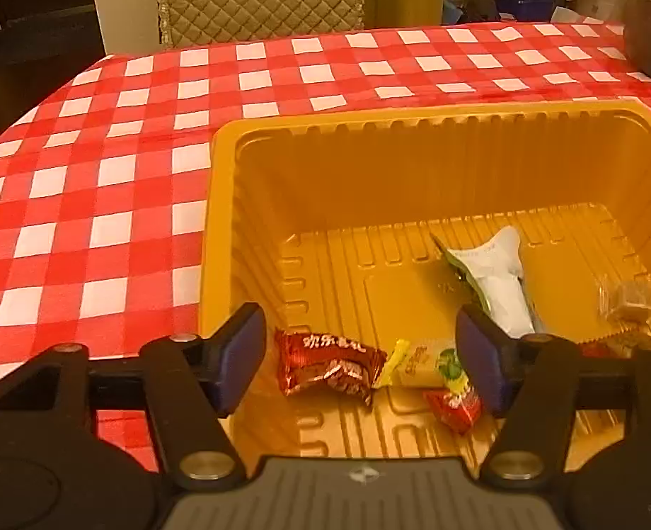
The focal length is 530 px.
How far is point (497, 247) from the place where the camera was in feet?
0.90

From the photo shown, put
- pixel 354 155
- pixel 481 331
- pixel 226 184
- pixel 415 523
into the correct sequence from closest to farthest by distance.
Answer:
pixel 415 523, pixel 481 331, pixel 226 184, pixel 354 155

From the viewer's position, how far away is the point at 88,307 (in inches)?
10.83

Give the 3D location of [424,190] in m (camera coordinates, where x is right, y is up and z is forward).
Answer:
(0.059, 0.043, 0.306)

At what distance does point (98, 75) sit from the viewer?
457 mm

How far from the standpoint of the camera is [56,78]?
2.00 meters

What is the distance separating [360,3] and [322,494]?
1.11 metres

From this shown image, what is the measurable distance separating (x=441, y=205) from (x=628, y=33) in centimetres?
35.0

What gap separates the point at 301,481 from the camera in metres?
0.06

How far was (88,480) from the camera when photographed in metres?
0.06

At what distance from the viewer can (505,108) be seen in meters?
0.29

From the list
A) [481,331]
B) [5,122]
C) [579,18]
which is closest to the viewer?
[481,331]

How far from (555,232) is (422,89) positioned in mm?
177

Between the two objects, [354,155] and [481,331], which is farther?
[354,155]

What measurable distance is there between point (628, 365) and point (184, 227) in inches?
10.85

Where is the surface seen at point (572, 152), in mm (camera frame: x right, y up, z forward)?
(156, 67, 301)

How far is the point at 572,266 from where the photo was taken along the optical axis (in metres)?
0.29

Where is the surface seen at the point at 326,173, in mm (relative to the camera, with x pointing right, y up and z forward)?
(0, 51, 296)

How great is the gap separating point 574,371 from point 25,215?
0.35 m

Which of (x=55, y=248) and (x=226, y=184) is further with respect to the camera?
(x=55, y=248)

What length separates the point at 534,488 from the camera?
0.06m

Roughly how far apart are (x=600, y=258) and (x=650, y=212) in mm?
44
